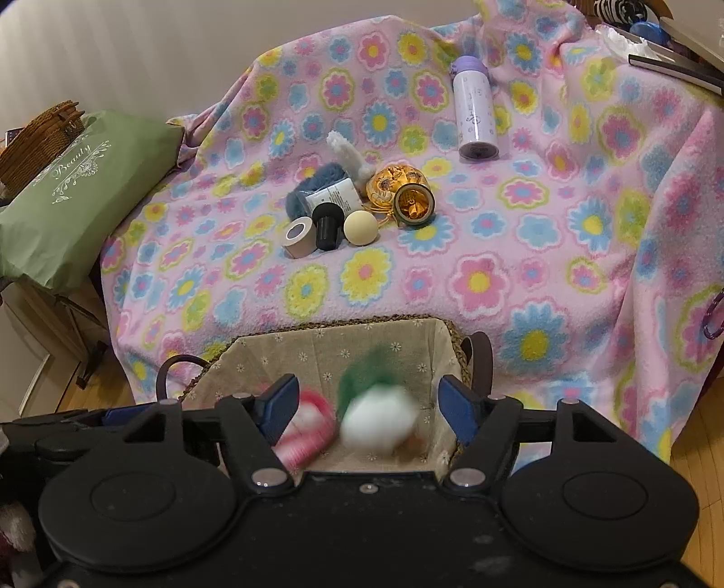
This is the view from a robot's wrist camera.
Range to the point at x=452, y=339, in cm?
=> Seen from the camera, the point at x=452, y=339 lies at a depth of 26.3 centimetres.
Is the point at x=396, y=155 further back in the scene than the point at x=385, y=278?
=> yes
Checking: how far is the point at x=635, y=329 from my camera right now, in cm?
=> The camera is separated from the point at x=635, y=329 by 19.4 centimetres.
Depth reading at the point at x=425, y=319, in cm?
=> In camera coordinates, the point at x=425, y=319 has a depth of 29.8 centimetres.
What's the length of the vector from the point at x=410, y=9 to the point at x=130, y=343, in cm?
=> The point at x=410, y=9 and the point at x=130, y=343 are 72.3 centimetres apart.
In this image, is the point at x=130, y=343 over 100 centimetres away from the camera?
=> no
